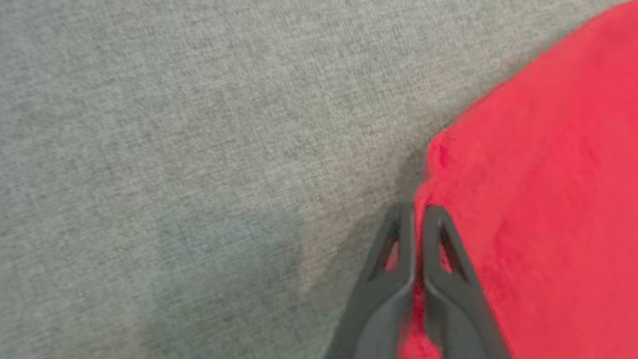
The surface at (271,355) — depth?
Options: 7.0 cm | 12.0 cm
12.0 cm
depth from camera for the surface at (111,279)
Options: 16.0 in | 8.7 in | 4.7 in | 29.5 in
4.7 in
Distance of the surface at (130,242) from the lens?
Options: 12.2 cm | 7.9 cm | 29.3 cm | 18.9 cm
12.2 cm
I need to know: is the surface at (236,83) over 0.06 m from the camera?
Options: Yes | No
Yes
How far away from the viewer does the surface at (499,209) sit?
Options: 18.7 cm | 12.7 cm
12.7 cm
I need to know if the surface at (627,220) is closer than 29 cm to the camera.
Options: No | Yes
Yes
